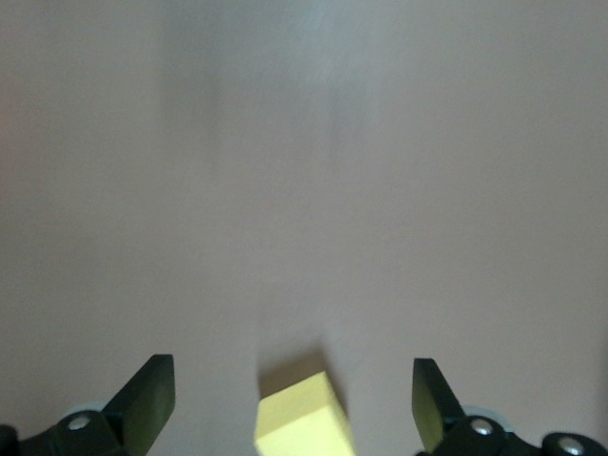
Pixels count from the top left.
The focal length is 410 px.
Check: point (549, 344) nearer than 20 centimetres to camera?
No
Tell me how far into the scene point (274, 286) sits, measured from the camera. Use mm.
355
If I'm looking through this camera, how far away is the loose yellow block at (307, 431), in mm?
305
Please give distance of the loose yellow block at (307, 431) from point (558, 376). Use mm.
245
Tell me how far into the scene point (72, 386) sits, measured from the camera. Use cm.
35.7
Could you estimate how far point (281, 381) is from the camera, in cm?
36.3
